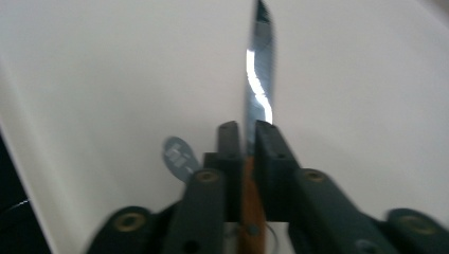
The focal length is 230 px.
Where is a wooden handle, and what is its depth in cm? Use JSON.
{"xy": [251, 233], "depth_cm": 9.6}
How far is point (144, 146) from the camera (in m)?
0.145
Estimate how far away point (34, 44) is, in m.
0.168
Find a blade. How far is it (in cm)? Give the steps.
Position in the image: (259, 52)
Endpoints: (248, 77), (271, 78)
Apparent size = sqrt((271 - 248)^2 + (78 - 77)^2) = 23 px
Actual size: about 1.4 cm
Depth = focal length * actual size / apparent size = 230 * 1.4 / 23 = 14.0 cm
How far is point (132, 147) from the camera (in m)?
0.146
